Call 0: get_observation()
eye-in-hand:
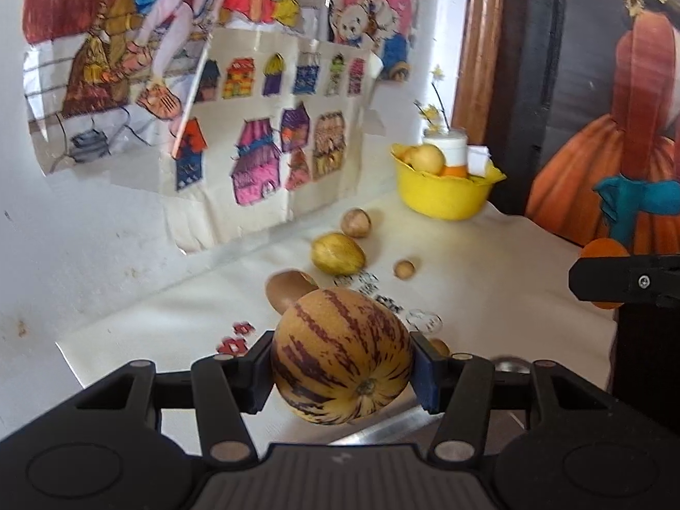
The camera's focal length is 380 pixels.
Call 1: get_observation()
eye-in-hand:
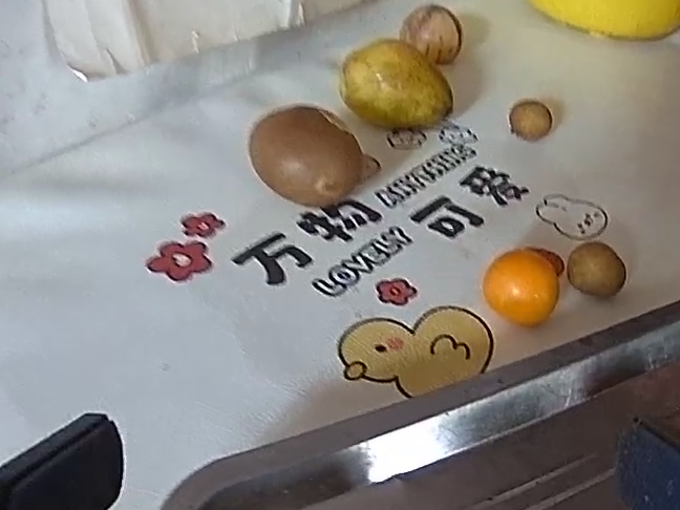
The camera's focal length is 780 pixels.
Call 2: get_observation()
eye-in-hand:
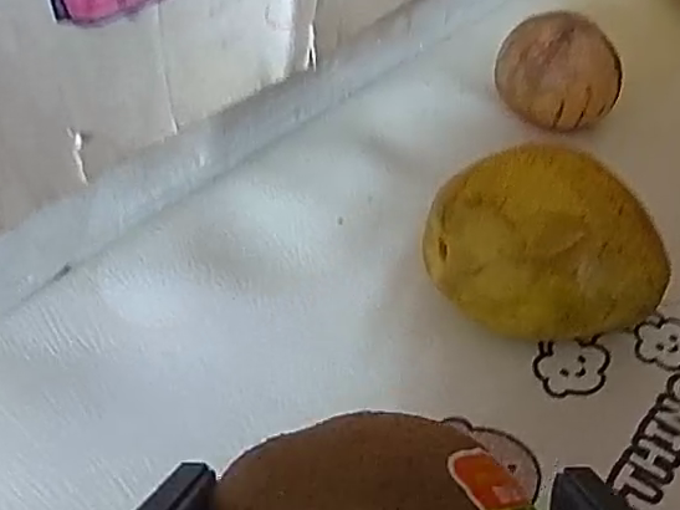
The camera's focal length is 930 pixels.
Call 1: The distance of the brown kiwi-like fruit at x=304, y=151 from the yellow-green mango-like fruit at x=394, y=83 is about 102 millimeters.
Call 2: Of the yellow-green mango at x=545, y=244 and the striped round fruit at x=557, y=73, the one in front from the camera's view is the yellow-green mango.
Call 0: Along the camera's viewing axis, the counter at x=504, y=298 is 489 millimeters out.
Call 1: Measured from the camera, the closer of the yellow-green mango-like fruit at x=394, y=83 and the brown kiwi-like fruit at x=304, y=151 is the brown kiwi-like fruit.
